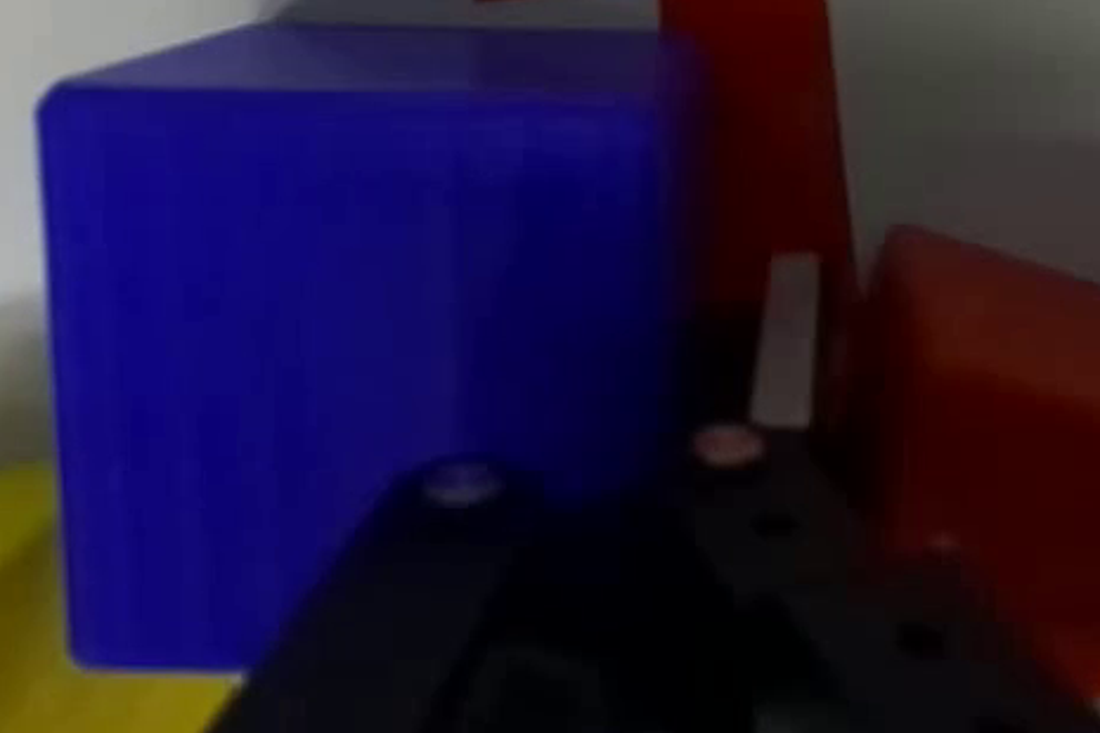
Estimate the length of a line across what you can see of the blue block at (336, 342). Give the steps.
True span ≈ 5.1 cm
Opposite edges: (51, 358), (681, 324)
Span in pixels = sqrt((681 - 51)^2 + (358 - 324)^2) = 631 px
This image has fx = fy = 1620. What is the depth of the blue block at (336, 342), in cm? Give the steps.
Distance = focal length * true span / span in pixels = 1620 * 5.1 / 631 = 13.1 cm
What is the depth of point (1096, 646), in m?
0.14
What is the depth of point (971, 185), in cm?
17.7
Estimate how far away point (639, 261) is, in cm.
13.0
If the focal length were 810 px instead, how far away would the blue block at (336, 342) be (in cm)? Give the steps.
Distance = focal length * true span / span in pixels = 810 * 5.1 / 631 = 6.5 cm
